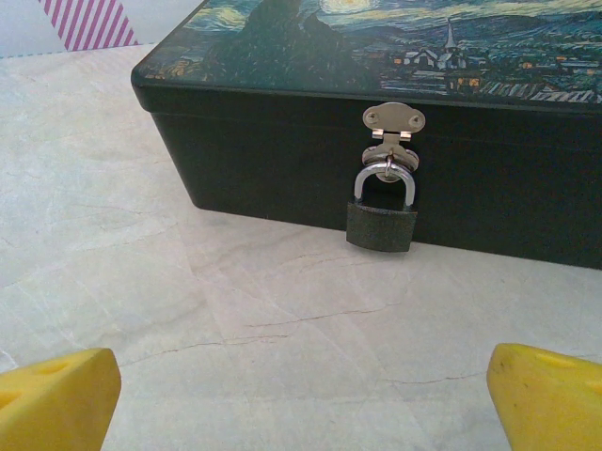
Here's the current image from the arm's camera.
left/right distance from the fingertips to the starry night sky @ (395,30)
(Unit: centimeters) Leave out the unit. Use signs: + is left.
-4.3
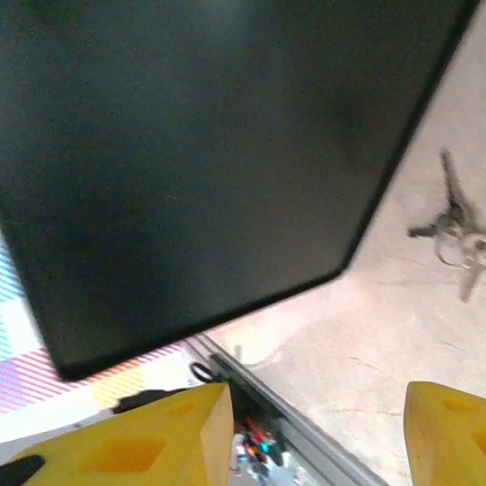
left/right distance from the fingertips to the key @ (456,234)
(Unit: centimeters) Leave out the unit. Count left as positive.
-6.7
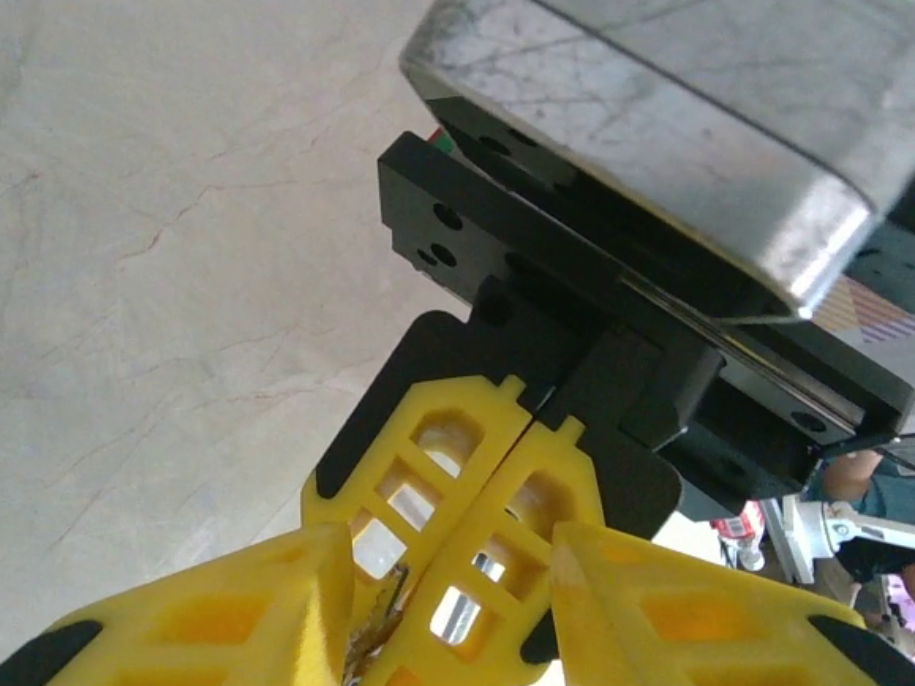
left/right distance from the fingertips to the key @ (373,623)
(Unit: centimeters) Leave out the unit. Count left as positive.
+1.3
